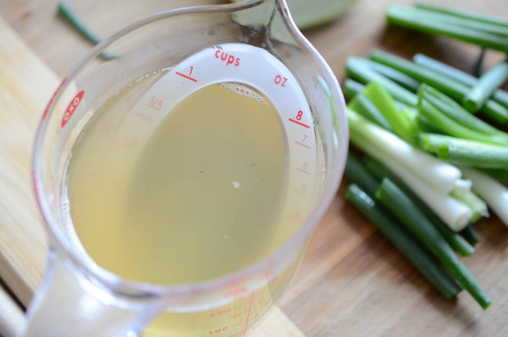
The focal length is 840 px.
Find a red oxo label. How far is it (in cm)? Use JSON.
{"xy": [72, 107], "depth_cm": 27.1}
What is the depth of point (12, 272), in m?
0.325
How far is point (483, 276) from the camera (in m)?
0.359
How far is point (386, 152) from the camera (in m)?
0.383
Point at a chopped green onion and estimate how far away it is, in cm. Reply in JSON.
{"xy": [429, 237], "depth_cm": 36.0}
